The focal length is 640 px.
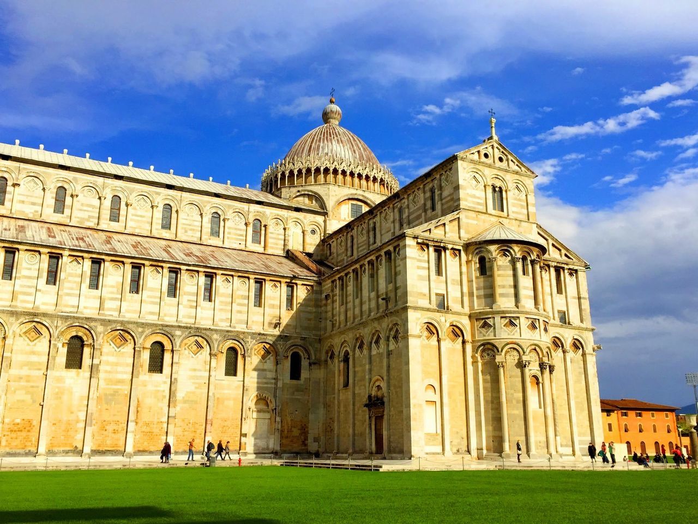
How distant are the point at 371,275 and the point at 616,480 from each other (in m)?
20.9

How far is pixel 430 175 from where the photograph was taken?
42562mm

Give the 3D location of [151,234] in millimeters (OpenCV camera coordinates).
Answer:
(-14969, -2050, 48406)

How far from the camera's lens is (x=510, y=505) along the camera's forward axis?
47.4 ft

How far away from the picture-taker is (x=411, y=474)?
83.0ft

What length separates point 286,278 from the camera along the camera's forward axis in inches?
1809

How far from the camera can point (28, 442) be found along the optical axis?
3631 centimetres

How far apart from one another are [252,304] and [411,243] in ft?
43.9

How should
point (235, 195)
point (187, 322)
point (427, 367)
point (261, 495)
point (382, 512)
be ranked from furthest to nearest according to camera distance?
point (235, 195), point (187, 322), point (427, 367), point (261, 495), point (382, 512)

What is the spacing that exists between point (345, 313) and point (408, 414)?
10726mm

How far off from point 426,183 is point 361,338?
1140cm

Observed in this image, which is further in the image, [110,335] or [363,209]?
[363,209]

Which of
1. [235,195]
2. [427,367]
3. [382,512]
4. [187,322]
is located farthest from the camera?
[235,195]

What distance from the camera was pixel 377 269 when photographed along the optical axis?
39.9 m

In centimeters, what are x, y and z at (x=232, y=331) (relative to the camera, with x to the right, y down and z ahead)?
(-786, 466, 4303)

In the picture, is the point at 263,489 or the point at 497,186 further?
the point at 497,186

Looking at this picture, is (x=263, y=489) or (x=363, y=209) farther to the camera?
(x=363, y=209)

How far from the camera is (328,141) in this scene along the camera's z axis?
60.2 metres

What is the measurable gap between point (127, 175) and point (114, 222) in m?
4.49

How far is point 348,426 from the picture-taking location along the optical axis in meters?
40.2

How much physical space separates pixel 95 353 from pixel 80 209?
12.9 m

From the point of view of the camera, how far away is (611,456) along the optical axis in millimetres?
33469

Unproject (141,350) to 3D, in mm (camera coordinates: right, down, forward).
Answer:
(-13081, 5586, 40188)
